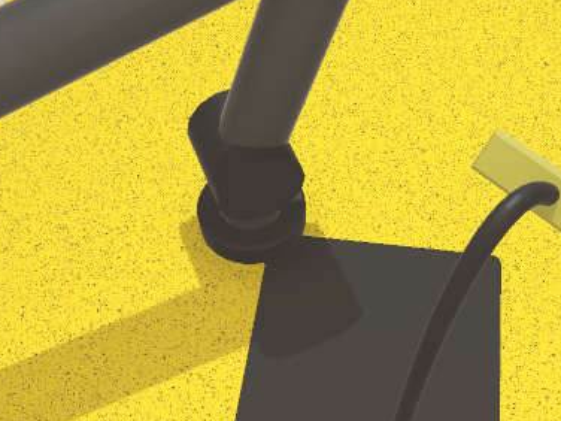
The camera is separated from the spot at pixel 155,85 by 110.0 cm.
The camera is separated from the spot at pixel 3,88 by 60.5 cm.
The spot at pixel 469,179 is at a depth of 98.7 cm.
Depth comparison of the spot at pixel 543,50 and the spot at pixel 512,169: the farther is the spot at pixel 543,50.
